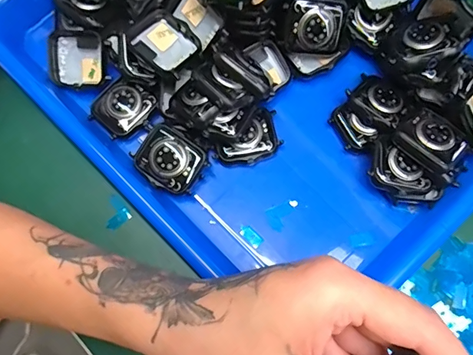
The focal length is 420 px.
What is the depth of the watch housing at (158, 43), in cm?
28.3
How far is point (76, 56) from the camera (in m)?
0.289
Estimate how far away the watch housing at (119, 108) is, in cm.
29.3
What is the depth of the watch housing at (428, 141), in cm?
26.8
